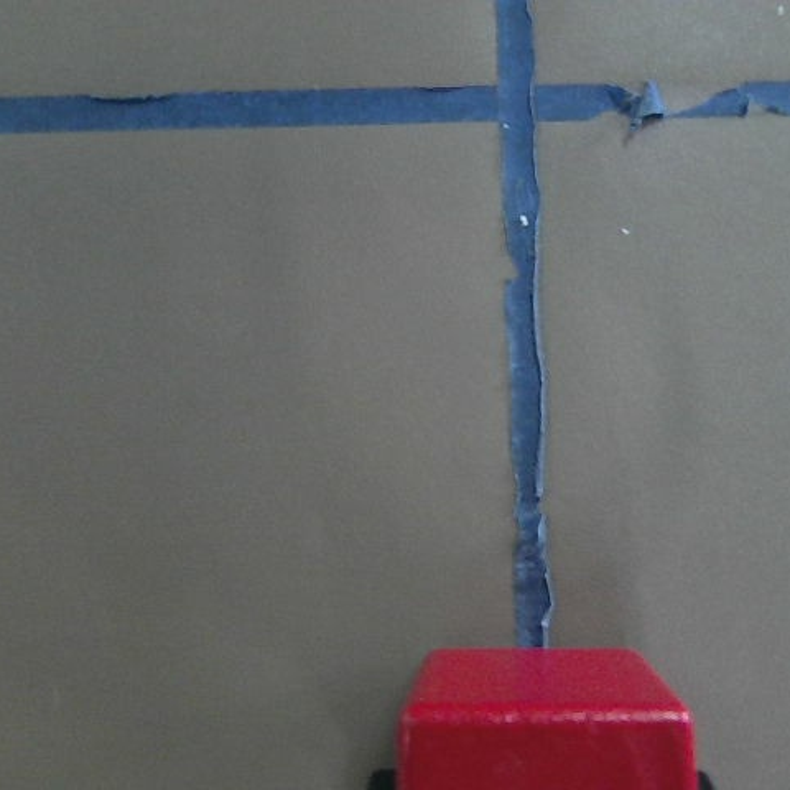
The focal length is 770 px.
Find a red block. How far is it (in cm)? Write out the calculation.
Pixel: (494, 720)
Opposite edges: (402, 719), (690, 719)
Size in the image = 690 - 402 = 288 px
True size ≈ 4.9 cm
Depth = focal length * true size / size in the image = 770 * 4.9 / 288 = 13.1 cm
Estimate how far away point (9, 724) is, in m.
0.177
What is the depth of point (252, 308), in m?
0.192
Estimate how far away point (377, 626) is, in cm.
18.1
